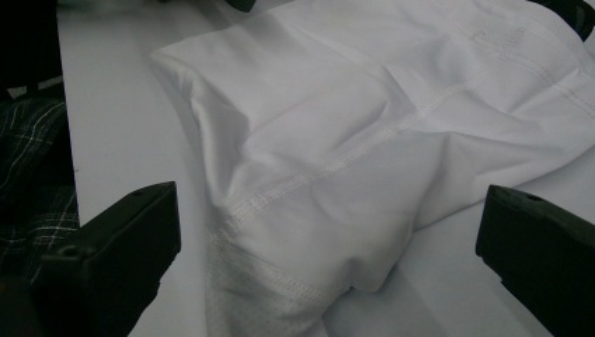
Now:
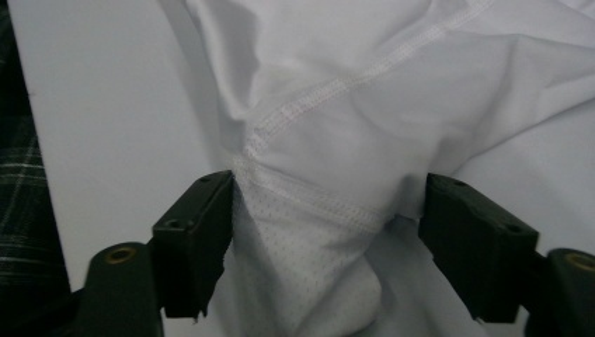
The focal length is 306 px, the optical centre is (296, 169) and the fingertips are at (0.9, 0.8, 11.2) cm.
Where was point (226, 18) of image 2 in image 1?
[220, 121]
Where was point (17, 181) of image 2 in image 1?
[49, 242]
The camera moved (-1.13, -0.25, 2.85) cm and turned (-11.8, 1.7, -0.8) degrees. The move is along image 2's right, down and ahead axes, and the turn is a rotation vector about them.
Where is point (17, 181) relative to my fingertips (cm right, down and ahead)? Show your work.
Match in image 1: (49, 242)
Lens distortion: small
Corrected for the turn = (49, 242) rotated by (11.8, -1.7, 0.8) degrees = (40, 175)
Parallax in x = 40 - 17 = 23 px
Pixels from centre = 40 - 296 = -256 px
Depth = (focal length * move right - pixels from centre * move ahead) / parallax = (306 * (-1.13) - (-256) * 2.85) / 23 = (-345.78 - (-729.6)) / 23 = 383.82 / 23 = 16.7 cm
Right of the camera ~ -15.4 cm
Down from the camera ~ 0.7 cm
From the fingertips = (right, down, depth) - fingertips = (-15.4, 0.7, 16.7) - (0.9, 0.8, 11.2) = (-16.3, -0.1, 5.5) cm
Between the fingers? no
